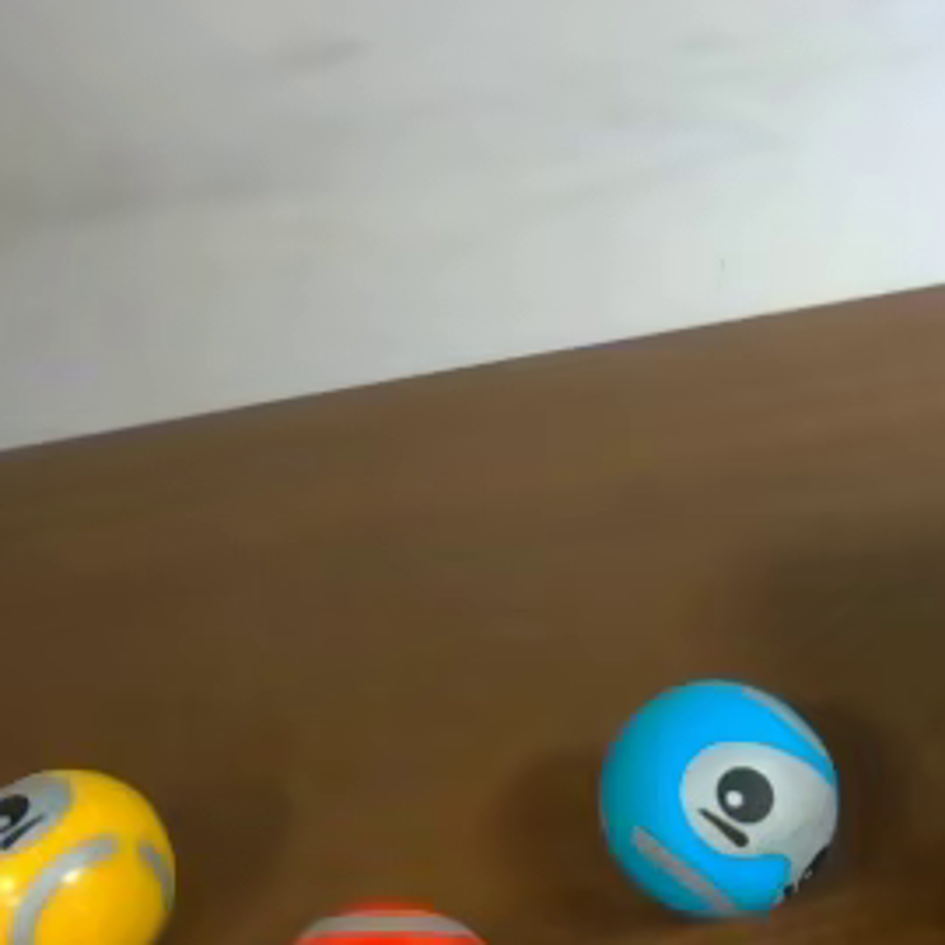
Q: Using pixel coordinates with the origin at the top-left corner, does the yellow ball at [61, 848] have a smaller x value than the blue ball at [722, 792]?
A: yes
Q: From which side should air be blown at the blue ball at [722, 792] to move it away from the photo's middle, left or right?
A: left
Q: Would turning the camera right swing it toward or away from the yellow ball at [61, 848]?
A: away from
